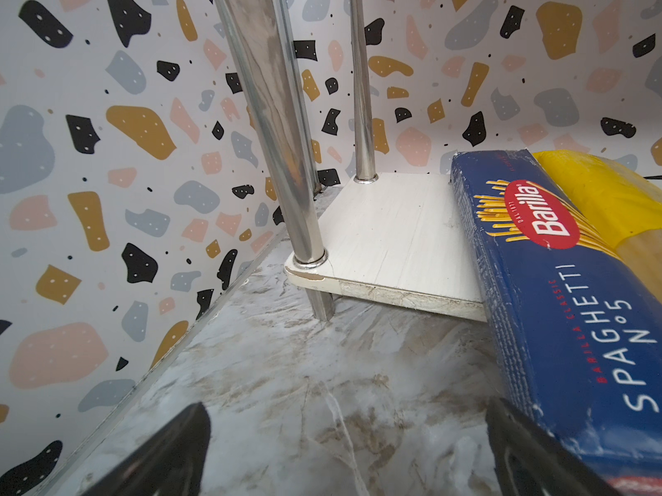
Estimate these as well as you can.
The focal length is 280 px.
Estimate the distance between the camera and the surface at [457, 279].
[a] 40.0 centimetres
[b] 9.3 centimetres
[c] 4.5 centimetres
[d] 19.2 centimetres
d
Work out how far the surface at [586, 276] is from the surface at [455, 452].
[a] 59.7 centimetres
[b] 27.2 centimetres
[c] 12.4 centimetres
c
How far does the surface at [637, 55] lie from the point of view of this shot?
[a] 52.5 centimetres
[b] 30.5 centimetres
[c] 10.3 centimetres
[d] 17.8 centimetres
b
Find the depth of the surface at [455, 452].
[a] 7.5 centimetres
[b] 36.3 centimetres
[c] 16.5 centimetres
[d] 79.6 centimetres
c
Tell which is farther away: the surface at [91, 431] or the surface at [586, 276].
[a] the surface at [586, 276]
[b] the surface at [91, 431]
b
Kindly provide the distance between the surface at [637, 339] and the surface at [637, 55].
[a] 8.4 centimetres
[b] 39.4 centimetres
[c] 18.2 centimetres
b
What's the range from the camera to the surface at [637, 339]?
[a] 9.7 centimetres
[b] 4.4 centimetres
a
